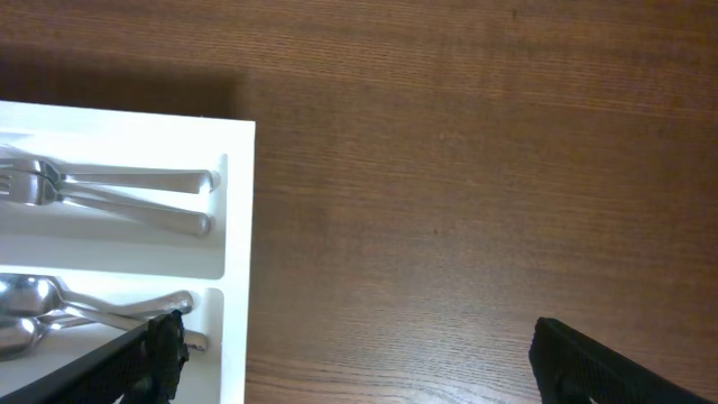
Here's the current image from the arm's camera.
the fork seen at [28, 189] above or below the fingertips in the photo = Above
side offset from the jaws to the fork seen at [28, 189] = Left 10.8 inches
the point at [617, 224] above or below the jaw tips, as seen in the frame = Above
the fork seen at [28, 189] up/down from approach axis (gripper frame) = Down 1.8 inches
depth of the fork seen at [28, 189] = 11.8 inches
